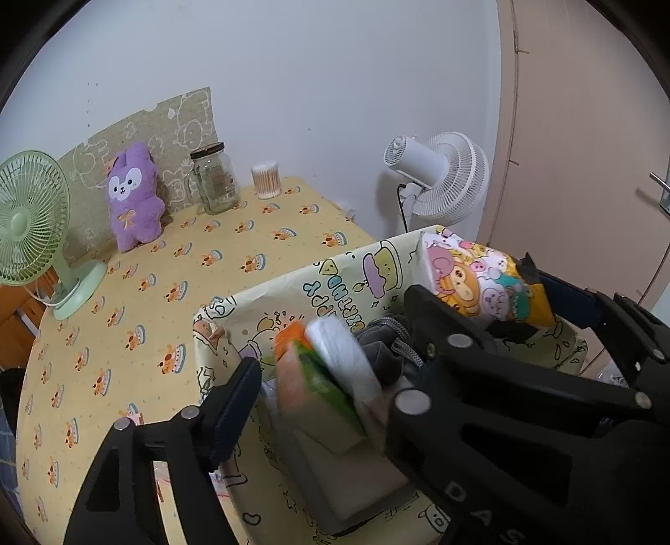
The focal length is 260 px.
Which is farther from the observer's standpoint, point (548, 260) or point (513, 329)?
point (548, 260)

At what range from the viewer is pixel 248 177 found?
0.569 m

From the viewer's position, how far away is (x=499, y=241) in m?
1.030

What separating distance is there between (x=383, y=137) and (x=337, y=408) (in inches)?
30.00

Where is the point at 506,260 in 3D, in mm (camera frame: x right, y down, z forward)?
(89, -17, 115)

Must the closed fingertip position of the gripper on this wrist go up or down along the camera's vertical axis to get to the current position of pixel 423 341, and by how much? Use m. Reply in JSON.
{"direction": "up", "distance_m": 0.018}

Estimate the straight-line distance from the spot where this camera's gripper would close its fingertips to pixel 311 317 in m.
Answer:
0.052

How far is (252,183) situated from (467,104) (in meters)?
0.829

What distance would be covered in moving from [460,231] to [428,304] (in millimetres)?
1166

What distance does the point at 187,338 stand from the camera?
24.8 cm

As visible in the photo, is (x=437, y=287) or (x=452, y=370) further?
(x=437, y=287)

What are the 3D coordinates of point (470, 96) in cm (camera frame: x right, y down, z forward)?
(49.8, -73.9, 66.0)

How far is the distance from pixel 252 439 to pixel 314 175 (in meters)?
0.669

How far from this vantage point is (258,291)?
148mm

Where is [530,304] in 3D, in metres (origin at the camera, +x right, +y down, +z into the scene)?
(0.093, 0.005, 0.099)

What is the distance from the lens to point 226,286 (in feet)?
1.004

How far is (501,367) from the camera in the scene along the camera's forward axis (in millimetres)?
55

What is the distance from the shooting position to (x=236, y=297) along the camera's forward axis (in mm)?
144

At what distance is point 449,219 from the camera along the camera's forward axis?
2.008 feet

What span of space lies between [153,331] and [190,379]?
10.0cm

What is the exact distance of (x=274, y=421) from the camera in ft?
0.540

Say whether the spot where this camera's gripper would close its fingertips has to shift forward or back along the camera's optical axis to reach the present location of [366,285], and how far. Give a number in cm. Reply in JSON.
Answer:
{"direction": "forward", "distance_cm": 5.5}

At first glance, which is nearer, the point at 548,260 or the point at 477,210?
the point at 548,260

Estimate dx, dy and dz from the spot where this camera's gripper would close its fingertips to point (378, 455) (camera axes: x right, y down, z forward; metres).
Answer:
(0.025, 0.064, 0.003)

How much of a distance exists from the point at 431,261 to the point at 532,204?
106.3 cm

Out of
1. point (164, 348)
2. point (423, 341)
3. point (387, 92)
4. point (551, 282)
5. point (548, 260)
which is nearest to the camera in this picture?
point (423, 341)

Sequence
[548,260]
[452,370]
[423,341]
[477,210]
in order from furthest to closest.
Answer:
[477,210] > [548,260] > [423,341] > [452,370]
